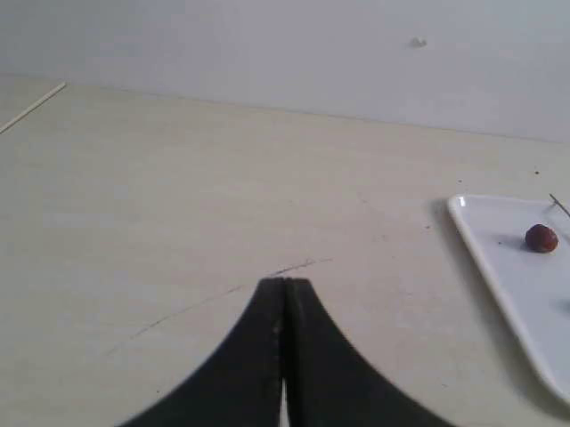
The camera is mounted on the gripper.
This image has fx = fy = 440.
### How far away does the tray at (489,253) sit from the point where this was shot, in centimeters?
43.8 centimeters.

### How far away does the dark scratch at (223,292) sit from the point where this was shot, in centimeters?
36.5 centimeters.

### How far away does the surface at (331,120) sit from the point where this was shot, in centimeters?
68.3 centimeters.

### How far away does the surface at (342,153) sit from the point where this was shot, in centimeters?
59.5 centimeters.

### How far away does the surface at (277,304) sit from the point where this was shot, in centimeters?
9.8 centimeters.

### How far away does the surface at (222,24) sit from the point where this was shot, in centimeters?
62.8 centimeters.

